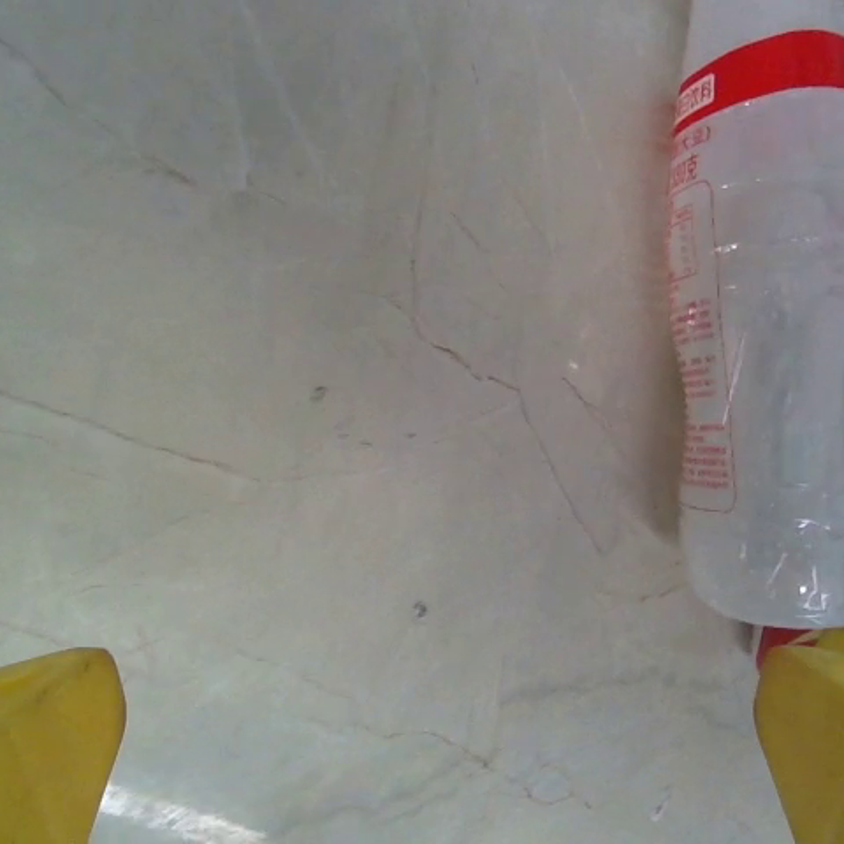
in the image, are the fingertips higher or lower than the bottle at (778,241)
lower
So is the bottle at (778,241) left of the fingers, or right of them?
right
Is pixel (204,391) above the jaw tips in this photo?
yes
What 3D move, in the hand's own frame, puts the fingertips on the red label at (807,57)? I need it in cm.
right by 8.9, up by 8.0, forward by 11.6
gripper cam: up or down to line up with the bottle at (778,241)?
up
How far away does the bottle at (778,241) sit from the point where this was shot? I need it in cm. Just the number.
16.4
